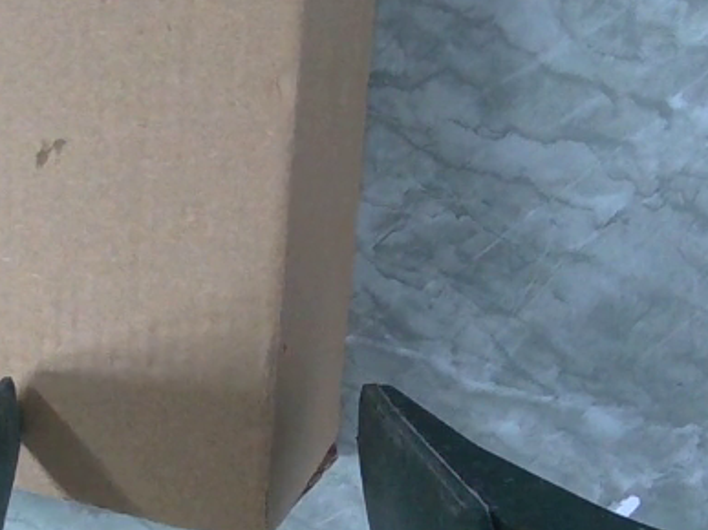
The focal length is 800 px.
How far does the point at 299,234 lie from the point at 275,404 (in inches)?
1.14

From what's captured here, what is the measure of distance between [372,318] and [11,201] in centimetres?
8.8

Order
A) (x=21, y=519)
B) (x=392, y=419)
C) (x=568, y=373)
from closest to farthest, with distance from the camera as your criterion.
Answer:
(x=392, y=419), (x=568, y=373), (x=21, y=519)

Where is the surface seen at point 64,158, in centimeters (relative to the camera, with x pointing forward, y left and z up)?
(13.5, 5.1, 1.9)

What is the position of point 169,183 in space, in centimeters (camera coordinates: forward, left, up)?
(13.1, 3.1, 1.4)

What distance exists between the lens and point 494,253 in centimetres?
18.3

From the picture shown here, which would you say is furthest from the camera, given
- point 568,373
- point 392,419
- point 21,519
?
point 21,519

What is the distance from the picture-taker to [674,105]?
173mm

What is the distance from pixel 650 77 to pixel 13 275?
0.132 meters

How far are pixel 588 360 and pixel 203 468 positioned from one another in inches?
3.53

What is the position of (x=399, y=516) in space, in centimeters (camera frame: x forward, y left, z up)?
(11.6, -0.6, -3.6)

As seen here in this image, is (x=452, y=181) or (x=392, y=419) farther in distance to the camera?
(x=452, y=181)

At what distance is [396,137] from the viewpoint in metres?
0.185

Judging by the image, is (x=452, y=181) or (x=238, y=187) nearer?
(x=238, y=187)

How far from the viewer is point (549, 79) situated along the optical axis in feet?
0.581

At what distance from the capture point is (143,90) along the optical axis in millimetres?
130

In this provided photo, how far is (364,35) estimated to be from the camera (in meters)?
0.171

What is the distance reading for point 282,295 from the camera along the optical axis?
13.0cm

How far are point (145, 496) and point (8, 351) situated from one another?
0.038m

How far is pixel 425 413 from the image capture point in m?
0.123

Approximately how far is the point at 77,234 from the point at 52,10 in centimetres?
3.9

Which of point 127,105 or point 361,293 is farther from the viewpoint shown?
point 361,293

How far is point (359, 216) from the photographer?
18.8 centimetres
